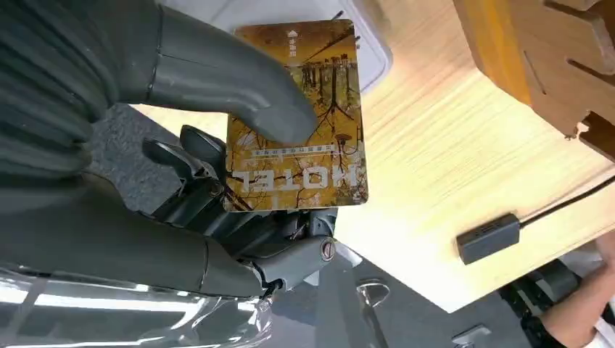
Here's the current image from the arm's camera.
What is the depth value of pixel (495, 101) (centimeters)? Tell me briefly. Approximately 28.6 centimeters.
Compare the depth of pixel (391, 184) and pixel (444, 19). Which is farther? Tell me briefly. Pixel (391, 184) is more distant.
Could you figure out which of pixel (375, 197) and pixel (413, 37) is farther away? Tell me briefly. Probably pixel (375, 197).
